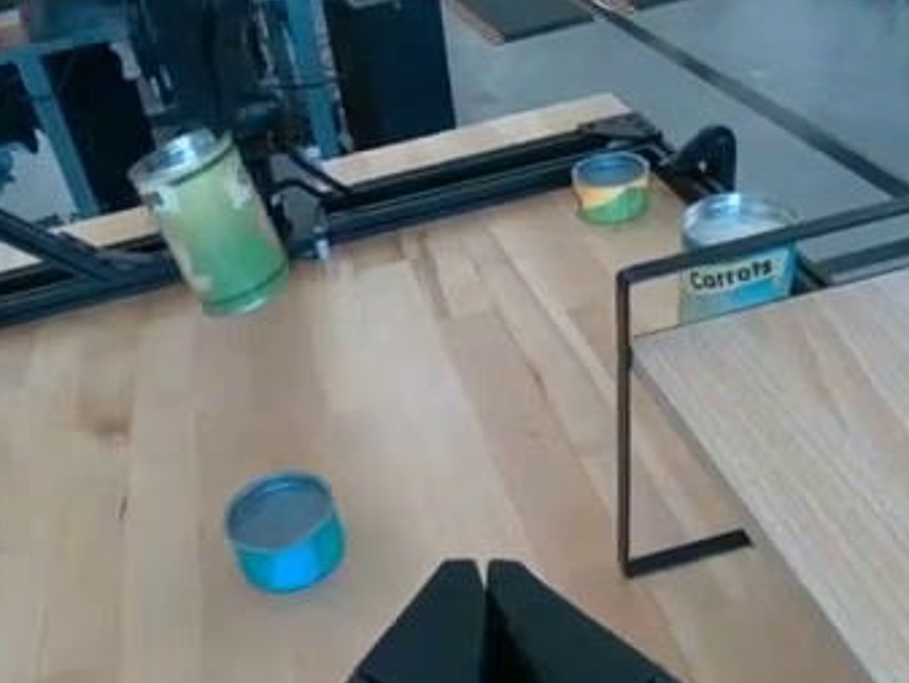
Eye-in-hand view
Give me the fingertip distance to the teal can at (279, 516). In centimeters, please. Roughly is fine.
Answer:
I'd put it at 40 cm.
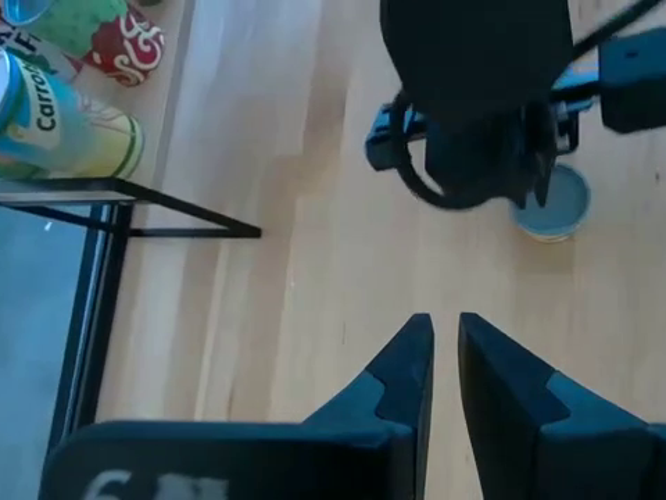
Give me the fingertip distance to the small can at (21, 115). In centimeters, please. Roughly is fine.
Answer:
I'd put it at 33 cm.
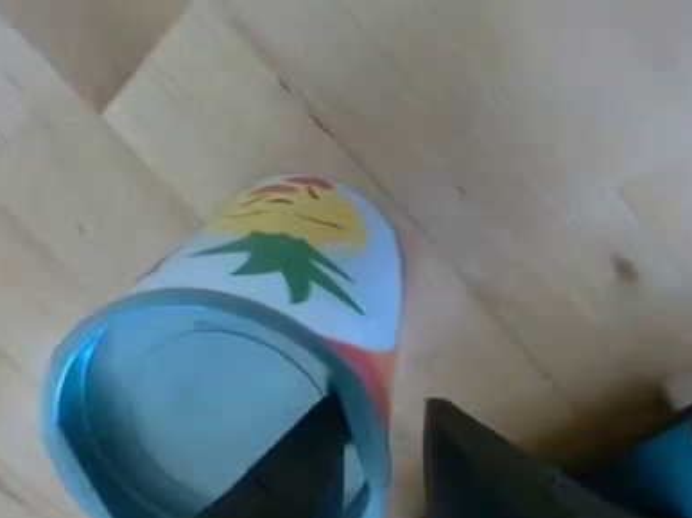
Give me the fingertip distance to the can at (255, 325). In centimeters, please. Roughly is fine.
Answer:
I'd put it at 3 cm.
